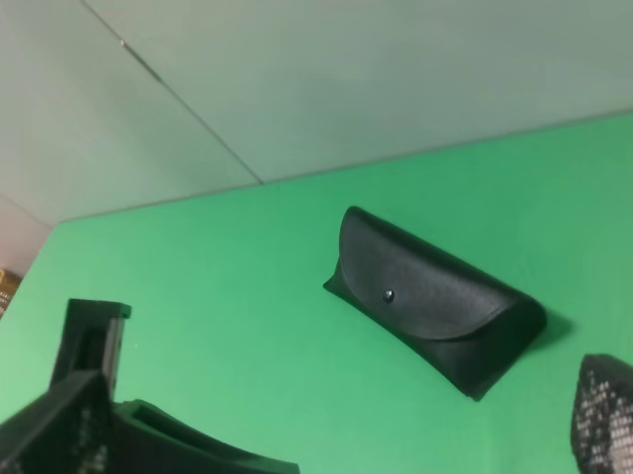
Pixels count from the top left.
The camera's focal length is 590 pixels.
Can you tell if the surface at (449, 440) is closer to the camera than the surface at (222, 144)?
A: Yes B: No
A: Yes
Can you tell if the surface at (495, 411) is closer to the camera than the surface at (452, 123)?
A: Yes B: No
A: Yes
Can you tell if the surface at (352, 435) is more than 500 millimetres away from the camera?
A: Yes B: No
B: No
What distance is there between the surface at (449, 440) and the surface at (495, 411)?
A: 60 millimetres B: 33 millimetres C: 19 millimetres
B: 33 millimetres
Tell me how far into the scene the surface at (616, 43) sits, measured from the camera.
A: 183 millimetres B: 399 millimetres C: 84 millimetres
B: 399 millimetres
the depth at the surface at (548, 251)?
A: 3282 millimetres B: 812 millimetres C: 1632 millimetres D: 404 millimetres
D: 404 millimetres
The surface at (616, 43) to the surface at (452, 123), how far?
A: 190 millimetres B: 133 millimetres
B: 133 millimetres
